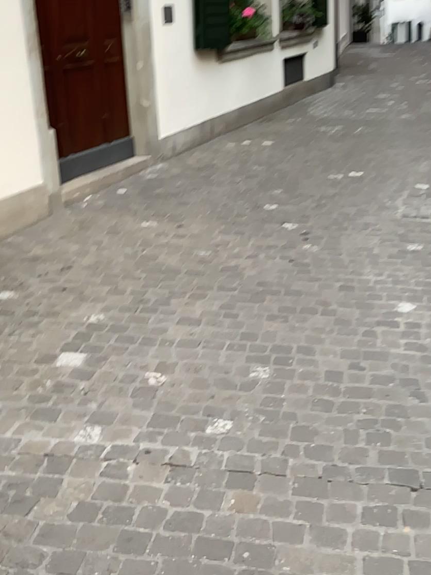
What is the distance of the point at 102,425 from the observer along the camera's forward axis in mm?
2934

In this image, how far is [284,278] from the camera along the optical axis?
424 cm

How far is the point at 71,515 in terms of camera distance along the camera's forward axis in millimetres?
2456

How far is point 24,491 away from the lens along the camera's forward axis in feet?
8.42

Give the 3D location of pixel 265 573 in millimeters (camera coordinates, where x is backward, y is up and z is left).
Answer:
(-2212, -748, -130)

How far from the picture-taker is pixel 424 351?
3418 mm

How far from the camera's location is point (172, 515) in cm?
245

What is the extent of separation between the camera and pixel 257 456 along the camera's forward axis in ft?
8.95

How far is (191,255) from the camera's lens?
4.59m

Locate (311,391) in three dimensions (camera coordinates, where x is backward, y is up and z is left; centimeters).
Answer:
(-313, -39, -36)

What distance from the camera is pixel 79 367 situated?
3362 mm

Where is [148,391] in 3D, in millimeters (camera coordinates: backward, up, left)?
(-3170, -392, 254)
